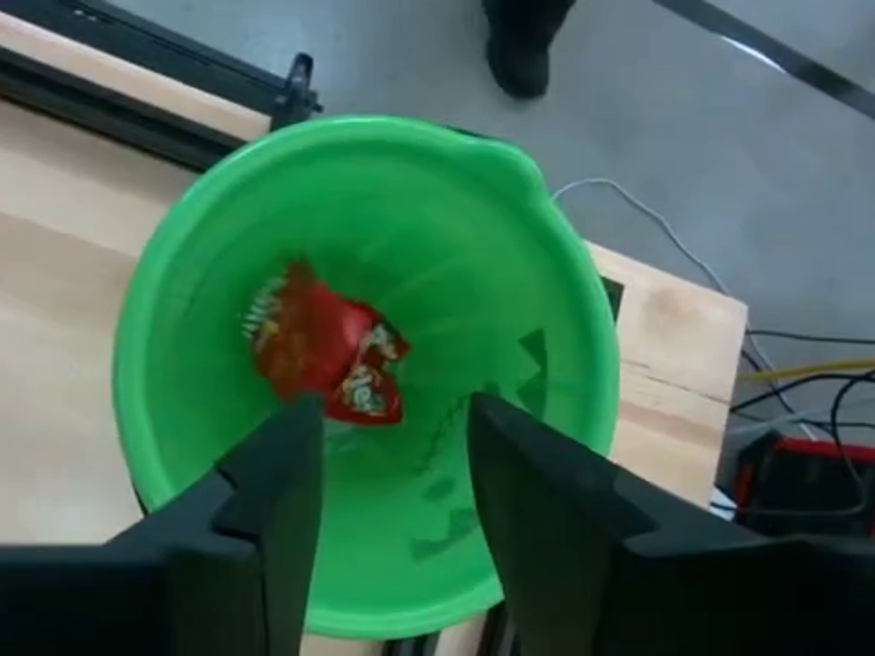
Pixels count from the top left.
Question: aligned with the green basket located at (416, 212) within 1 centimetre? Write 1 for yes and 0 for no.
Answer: 0

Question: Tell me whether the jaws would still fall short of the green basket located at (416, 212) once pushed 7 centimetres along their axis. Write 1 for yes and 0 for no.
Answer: 1

